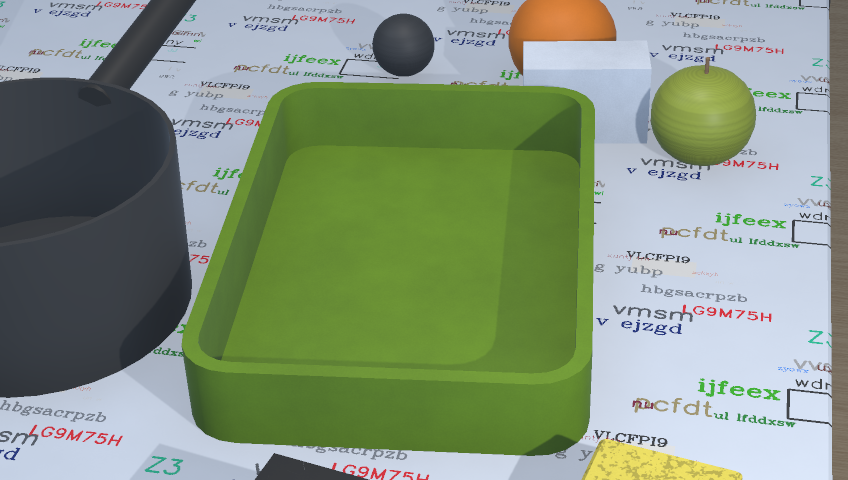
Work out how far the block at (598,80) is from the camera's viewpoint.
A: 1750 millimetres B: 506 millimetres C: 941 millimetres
C
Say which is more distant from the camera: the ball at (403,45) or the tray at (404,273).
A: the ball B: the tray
A
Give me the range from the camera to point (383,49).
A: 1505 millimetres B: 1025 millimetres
B
